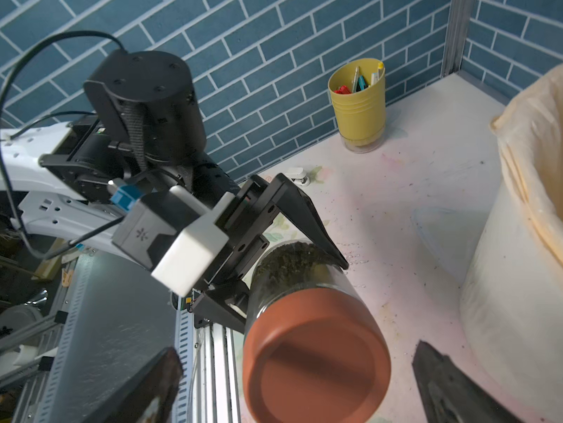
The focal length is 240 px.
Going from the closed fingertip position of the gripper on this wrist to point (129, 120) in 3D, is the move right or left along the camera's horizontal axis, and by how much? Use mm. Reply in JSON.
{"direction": "left", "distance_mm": 108}

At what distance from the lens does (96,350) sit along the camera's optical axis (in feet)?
1.88

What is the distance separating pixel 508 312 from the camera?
19.0 cm

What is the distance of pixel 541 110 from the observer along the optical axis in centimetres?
15.2

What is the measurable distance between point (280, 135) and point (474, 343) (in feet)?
1.98

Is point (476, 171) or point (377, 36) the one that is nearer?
point (476, 171)

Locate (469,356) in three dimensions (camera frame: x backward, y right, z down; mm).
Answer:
(-326, 271, 195)

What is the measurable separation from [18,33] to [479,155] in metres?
0.91

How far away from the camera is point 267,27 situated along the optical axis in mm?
520

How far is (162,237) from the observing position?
12.2 centimetres

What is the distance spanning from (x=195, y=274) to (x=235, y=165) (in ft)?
2.12

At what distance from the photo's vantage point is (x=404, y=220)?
47.3cm

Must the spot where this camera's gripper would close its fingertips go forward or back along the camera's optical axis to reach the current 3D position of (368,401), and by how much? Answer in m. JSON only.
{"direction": "forward", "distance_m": 0.032}

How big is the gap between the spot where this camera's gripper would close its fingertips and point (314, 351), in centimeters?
2.7

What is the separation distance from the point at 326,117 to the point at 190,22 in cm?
37.9

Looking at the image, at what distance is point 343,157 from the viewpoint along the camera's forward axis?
0.63 m

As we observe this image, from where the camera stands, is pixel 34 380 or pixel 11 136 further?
pixel 34 380

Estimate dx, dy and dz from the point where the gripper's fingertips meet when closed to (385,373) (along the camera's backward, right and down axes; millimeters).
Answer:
(-27, 51, 26)

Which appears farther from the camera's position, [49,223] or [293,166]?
[293,166]

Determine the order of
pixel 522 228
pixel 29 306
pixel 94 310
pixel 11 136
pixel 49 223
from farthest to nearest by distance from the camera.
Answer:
pixel 29 306 > pixel 94 310 > pixel 49 223 > pixel 11 136 > pixel 522 228

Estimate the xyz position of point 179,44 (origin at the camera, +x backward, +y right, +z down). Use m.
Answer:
(-0.508, -0.208, -0.321)

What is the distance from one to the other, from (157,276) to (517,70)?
0.81 meters

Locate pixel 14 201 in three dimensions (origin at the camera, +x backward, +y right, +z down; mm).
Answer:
(-296, -318, -11)

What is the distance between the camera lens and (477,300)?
0.828 ft

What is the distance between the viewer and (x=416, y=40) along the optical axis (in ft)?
1.90

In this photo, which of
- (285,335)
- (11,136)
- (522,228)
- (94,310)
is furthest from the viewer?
(94,310)

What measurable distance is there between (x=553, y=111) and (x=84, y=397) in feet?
2.74
